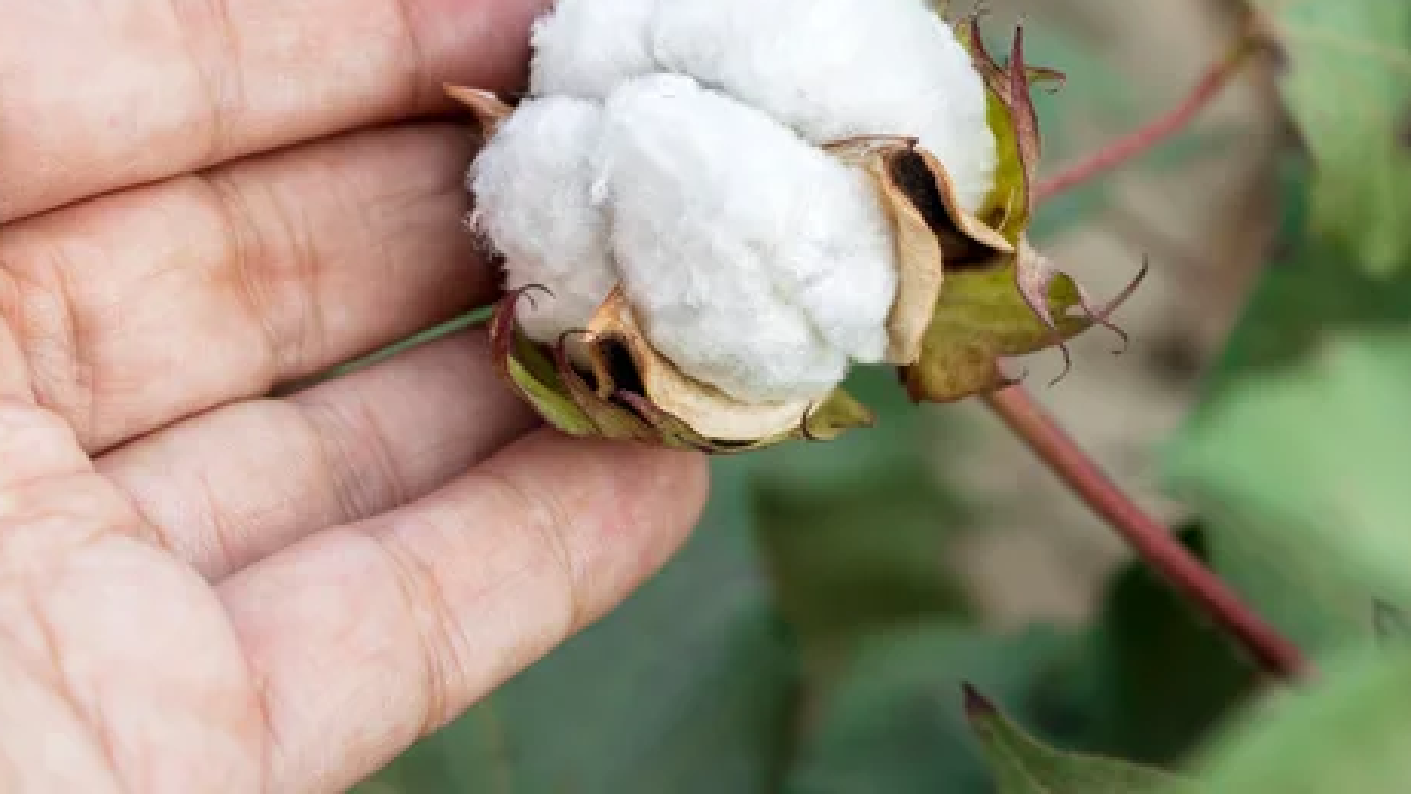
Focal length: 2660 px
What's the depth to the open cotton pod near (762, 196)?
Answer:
23.1 centimeters
